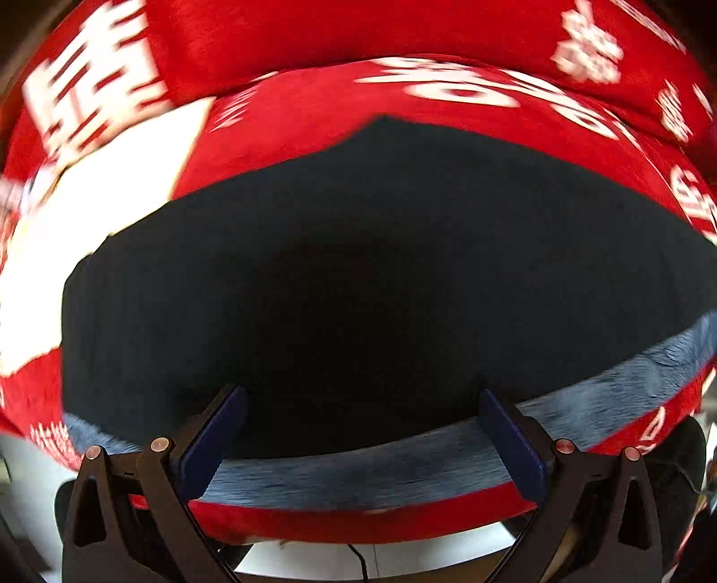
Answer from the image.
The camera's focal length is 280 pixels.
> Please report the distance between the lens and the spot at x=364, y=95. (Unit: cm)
22.3 centimetres
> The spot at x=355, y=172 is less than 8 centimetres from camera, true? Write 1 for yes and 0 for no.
0
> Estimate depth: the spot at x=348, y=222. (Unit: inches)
5.6 inches
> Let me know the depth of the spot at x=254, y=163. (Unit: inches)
7.6 inches
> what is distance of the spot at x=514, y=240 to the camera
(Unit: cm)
13.7 centimetres
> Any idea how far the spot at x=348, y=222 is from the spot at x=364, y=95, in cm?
18.8 centimetres
